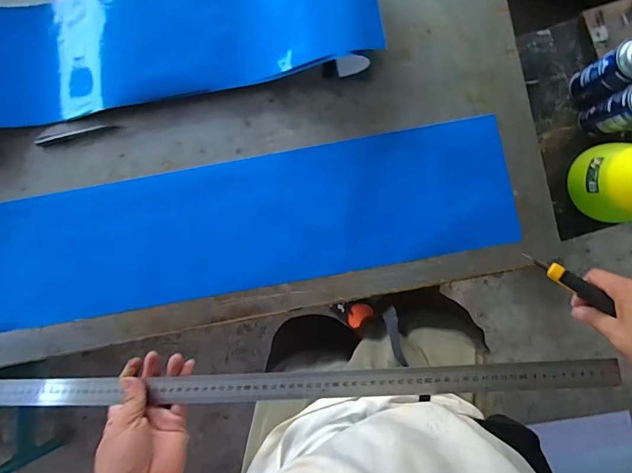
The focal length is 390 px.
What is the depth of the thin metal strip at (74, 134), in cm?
59.9
